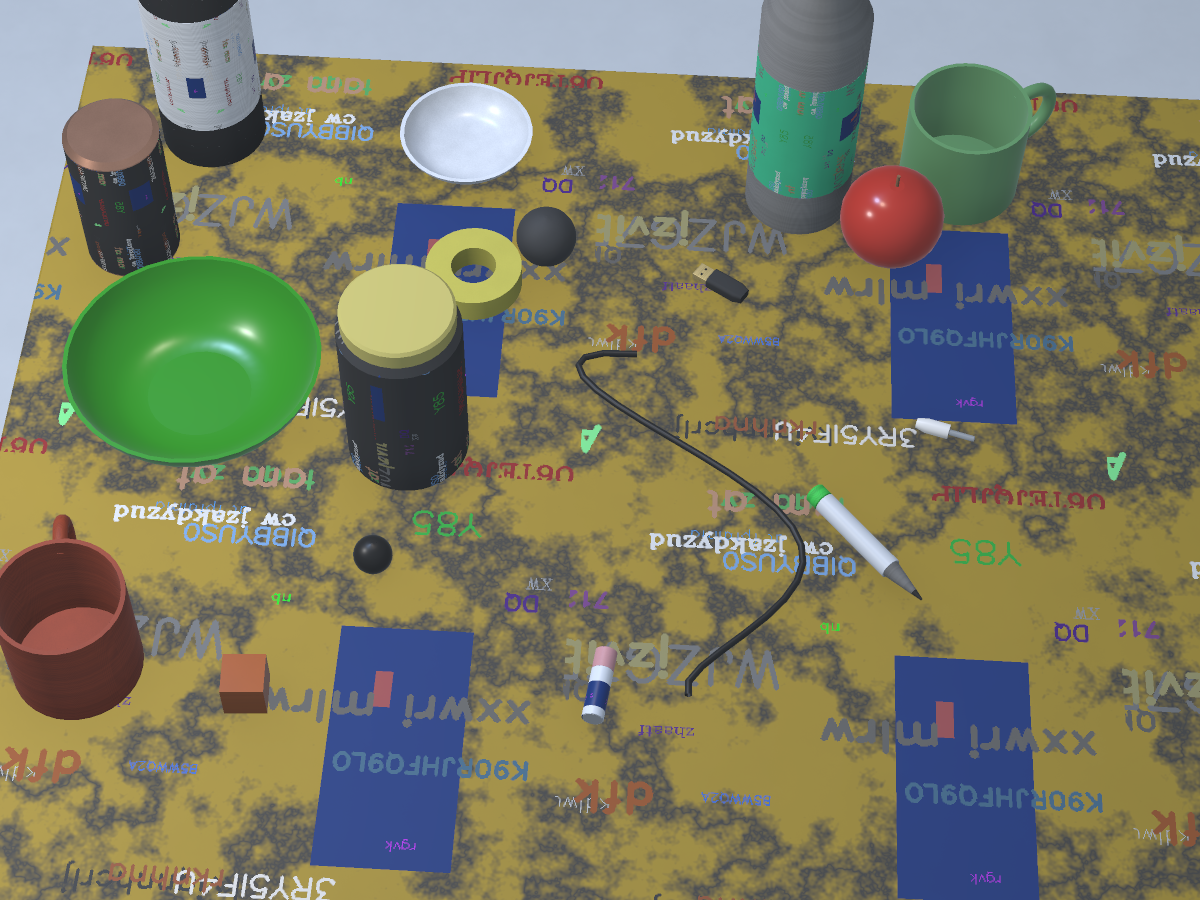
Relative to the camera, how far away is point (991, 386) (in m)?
1.751

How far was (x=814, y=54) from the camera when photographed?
167.4 cm

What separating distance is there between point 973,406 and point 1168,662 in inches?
9.06

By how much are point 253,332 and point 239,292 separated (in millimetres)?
30

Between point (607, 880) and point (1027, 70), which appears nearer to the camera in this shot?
point (607, 880)

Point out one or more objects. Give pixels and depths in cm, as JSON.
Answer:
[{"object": "jar", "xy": [403, 376], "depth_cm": 158.5}]

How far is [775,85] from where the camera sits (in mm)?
1714

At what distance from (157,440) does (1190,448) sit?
0.705 meters

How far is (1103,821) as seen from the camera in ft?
5.123

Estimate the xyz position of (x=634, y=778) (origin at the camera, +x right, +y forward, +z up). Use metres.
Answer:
(0.022, 1.575, -0.205)

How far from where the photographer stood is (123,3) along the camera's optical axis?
2931 millimetres

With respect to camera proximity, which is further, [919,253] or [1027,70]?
[1027,70]

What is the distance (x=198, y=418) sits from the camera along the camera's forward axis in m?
1.723

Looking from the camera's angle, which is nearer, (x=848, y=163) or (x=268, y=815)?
(x=268, y=815)

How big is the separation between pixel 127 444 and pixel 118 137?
0.210 metres

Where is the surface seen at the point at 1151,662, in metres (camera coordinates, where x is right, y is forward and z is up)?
(0.356, 1.626, -0.137)

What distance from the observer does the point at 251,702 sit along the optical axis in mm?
1586

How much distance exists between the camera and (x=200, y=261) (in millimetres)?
1749
